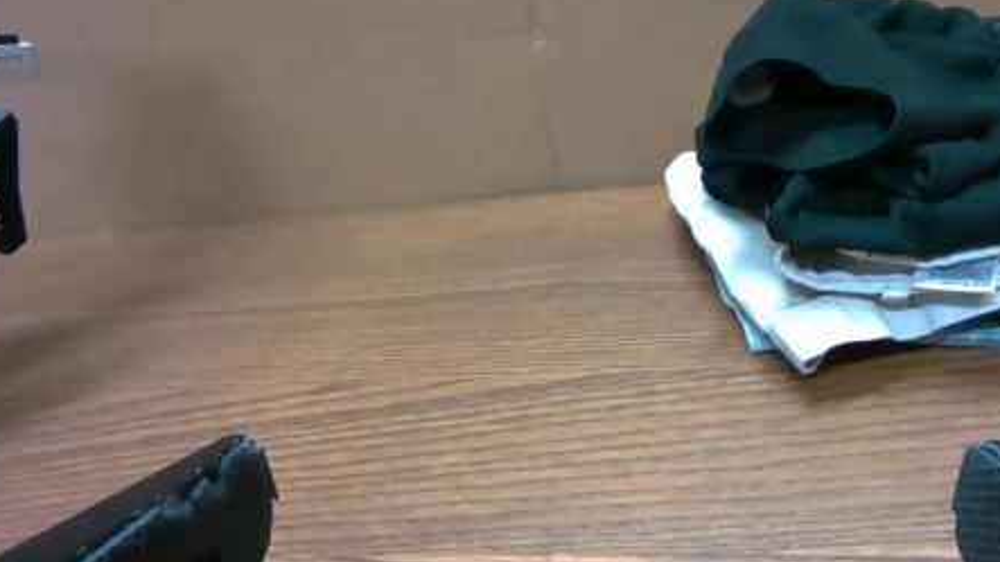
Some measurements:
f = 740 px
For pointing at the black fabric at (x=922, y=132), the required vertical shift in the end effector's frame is down.
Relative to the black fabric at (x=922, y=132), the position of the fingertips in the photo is lower.
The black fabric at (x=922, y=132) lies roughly 0.293 m from the fingertips.
